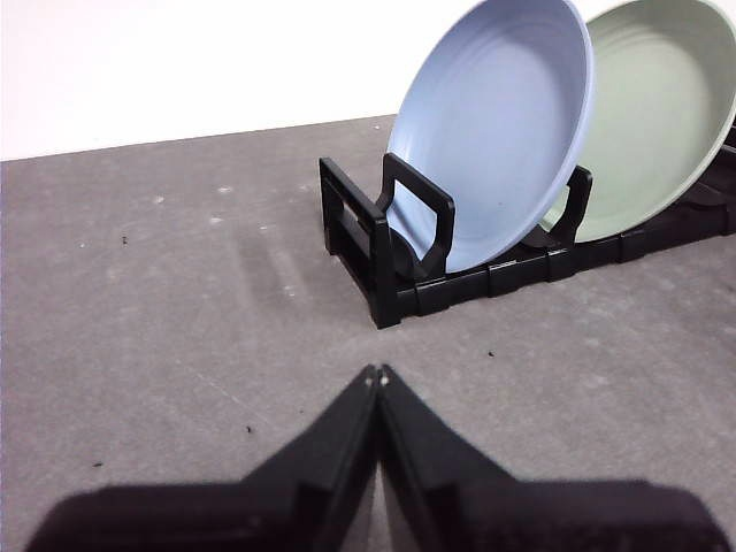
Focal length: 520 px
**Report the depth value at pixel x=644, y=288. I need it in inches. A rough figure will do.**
Roughly 15 in

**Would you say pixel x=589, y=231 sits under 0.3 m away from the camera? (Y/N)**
N

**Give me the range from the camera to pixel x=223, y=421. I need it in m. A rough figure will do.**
Roughly 0.28 m

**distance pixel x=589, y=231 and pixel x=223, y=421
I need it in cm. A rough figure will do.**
Roughly 28 cm

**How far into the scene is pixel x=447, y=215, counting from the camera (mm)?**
Roughly 329 mm

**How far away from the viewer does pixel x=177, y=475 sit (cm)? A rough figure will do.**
Roughly 25 cm

